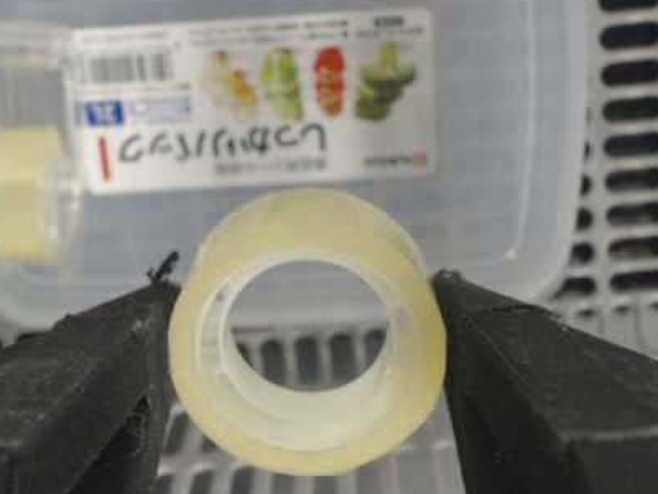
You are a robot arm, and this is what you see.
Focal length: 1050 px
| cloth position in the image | not visible |
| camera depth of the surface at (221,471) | 38.7 cm |
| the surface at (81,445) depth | 11.6 cm |
